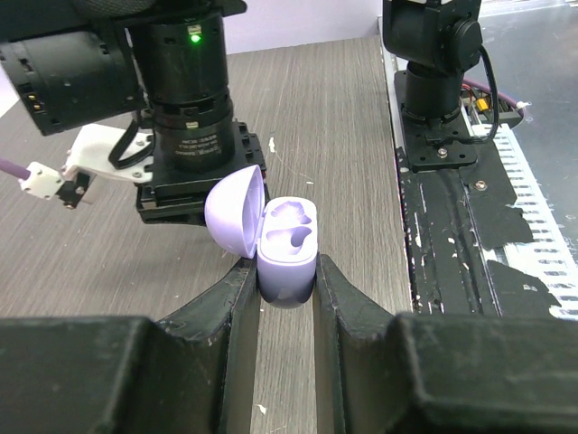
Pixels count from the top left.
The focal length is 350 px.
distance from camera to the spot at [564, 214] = 31.6 centimeters
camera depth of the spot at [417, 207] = 35.2 centimeters
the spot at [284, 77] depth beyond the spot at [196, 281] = 22.4 centimeters
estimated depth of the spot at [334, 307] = 8.7 centimeters
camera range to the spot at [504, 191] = 34.2 centimeters
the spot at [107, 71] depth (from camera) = 18.0 centimeters
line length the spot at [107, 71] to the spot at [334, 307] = 17.0 centimeters
